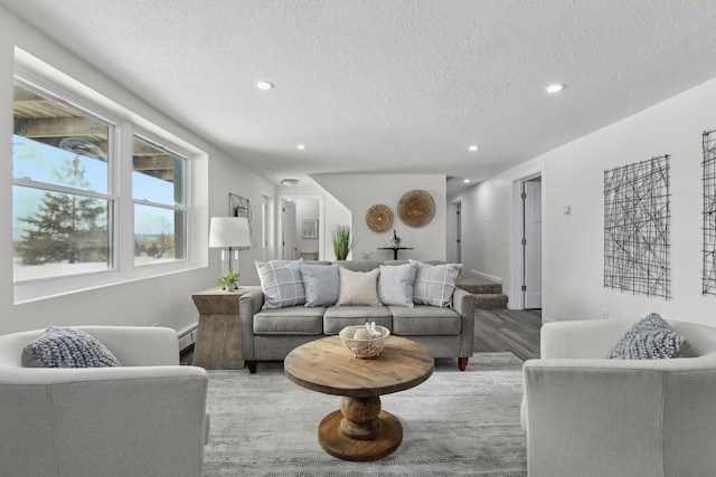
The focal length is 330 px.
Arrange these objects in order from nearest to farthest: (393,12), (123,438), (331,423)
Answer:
(123,438) → (393,12) → (331,423)

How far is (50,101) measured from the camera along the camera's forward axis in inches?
82.1

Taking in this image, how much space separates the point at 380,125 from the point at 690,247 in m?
2.65

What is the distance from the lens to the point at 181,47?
1.88 meters

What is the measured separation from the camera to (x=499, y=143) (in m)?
3.89

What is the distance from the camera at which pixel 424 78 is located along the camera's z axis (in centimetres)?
227

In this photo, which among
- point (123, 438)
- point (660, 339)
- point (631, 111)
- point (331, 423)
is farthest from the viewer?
point (631, 111)

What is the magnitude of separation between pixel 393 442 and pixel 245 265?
4.16 meters

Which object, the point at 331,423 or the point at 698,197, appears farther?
the point at 698,197

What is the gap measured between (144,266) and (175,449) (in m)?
2.26

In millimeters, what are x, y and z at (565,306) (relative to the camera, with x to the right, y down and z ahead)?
(2433, 800, 3889)

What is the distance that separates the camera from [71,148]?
7.27 ft

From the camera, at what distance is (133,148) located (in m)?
2.87

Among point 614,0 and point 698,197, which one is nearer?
point 614,0

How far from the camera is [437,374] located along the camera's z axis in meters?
2.68

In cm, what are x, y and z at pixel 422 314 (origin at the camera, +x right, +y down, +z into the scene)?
(53, 63, 276)

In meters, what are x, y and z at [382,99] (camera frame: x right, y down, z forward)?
(0.19, -1.10, 2.63)

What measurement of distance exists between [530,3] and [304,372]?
2.05 metres

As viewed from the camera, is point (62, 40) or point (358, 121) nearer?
point (62, 40)

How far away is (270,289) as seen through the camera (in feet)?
9.65

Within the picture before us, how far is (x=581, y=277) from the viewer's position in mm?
3629

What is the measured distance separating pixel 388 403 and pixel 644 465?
138 centimetres

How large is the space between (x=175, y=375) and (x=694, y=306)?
11.0ft
